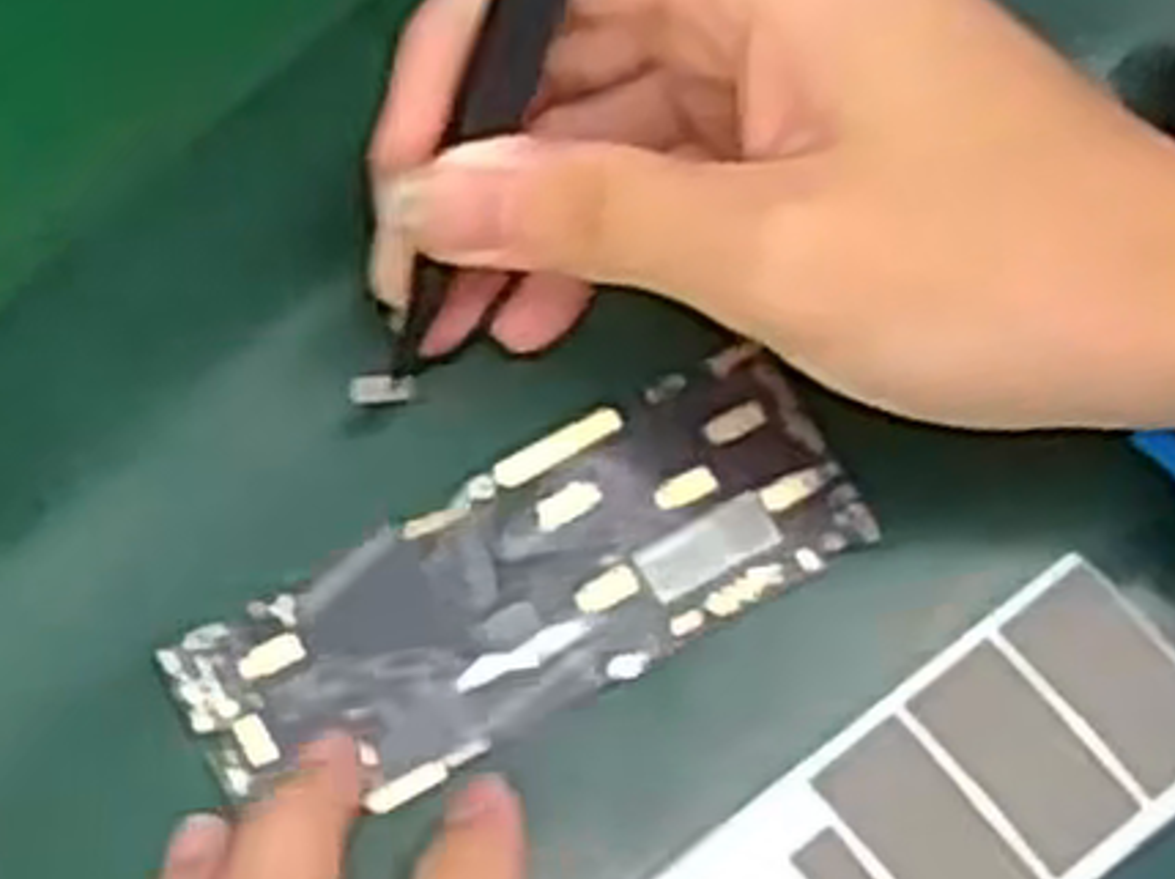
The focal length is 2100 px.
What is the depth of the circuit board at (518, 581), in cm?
37.8
